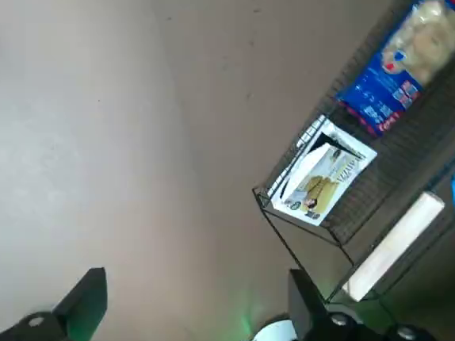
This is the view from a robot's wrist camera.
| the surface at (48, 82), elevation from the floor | 0.000 meters |
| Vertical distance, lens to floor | 0.464 meters |
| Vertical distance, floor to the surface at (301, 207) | 0.057 meters |
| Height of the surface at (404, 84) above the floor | 0.057 meters |
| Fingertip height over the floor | 0.343 meters |
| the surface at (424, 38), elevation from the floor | 0.046 meters |
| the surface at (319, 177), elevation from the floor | 0.063 meters |
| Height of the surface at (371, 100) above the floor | 0.054 meters |
